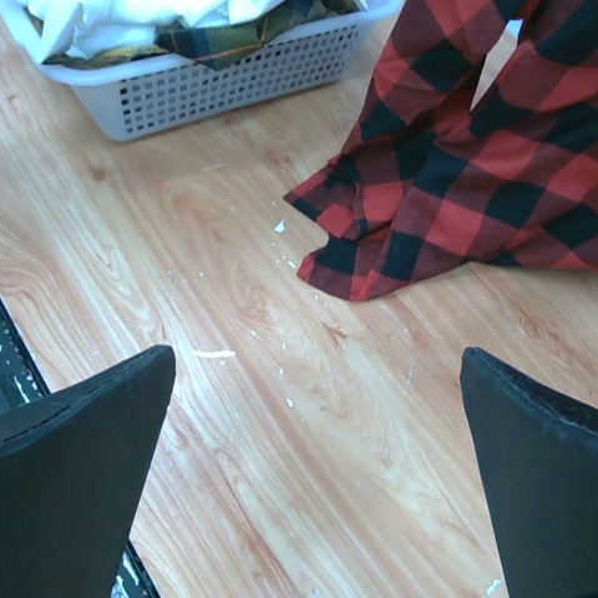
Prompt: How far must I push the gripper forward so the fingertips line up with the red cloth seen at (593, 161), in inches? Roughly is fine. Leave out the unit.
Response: 10

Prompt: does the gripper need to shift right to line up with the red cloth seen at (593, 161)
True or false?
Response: true

